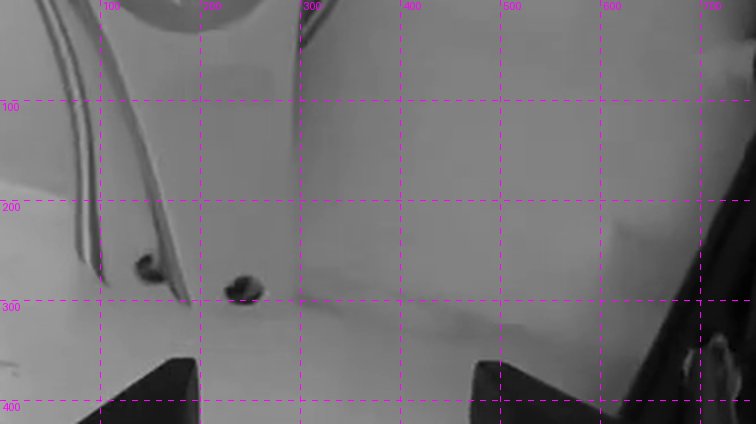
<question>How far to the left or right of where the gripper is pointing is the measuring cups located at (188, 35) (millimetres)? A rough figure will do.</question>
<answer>Left by 30 mm</answer>
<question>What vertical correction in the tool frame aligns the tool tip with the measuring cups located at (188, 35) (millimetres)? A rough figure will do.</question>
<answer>Up by 44 mm</answer>
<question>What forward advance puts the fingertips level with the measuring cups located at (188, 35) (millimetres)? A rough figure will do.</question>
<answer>About 75 mm</answer>
